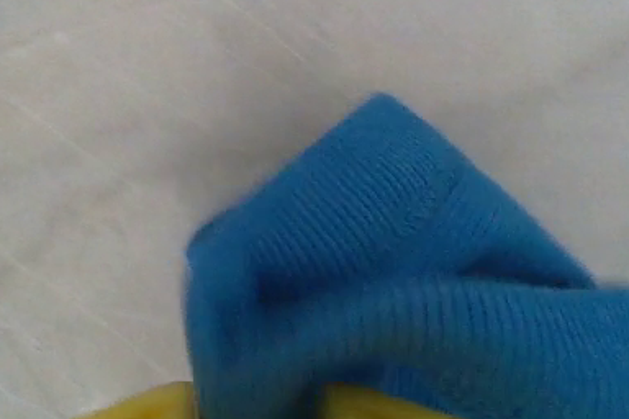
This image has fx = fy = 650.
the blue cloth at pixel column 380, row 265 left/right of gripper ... right
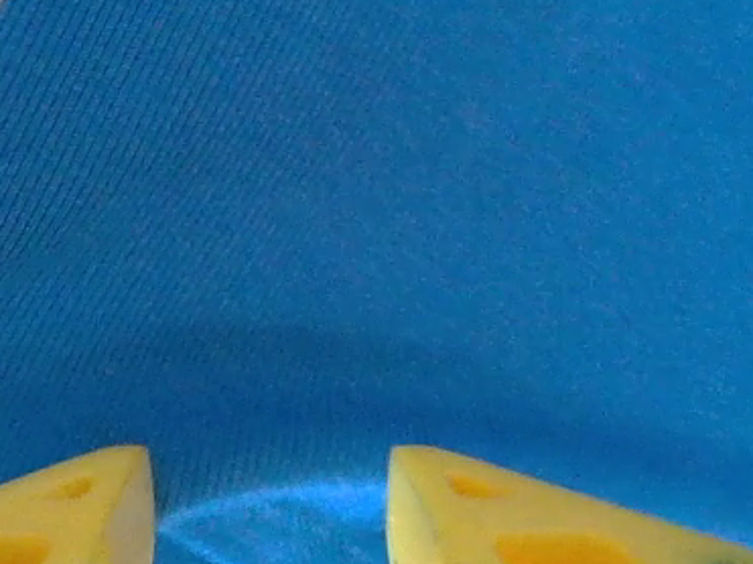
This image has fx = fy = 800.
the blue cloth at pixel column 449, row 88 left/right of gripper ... right
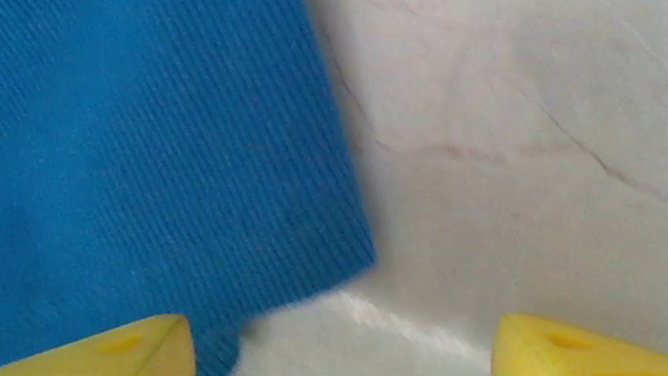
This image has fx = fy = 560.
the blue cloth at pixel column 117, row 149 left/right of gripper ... left
